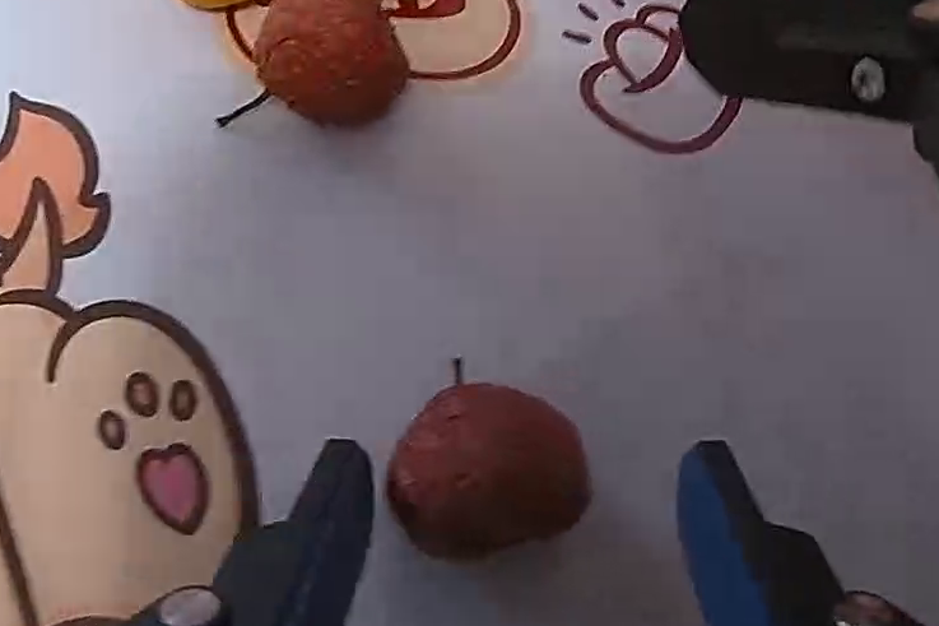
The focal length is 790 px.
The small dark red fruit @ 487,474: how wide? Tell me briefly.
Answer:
The span of the small dark red fruit @ 487,474 from edge to edge is 3.1 cm.
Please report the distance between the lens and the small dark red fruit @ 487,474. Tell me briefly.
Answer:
The small dark red fruit @ 487,474 sits 11.8 cm from the camera.
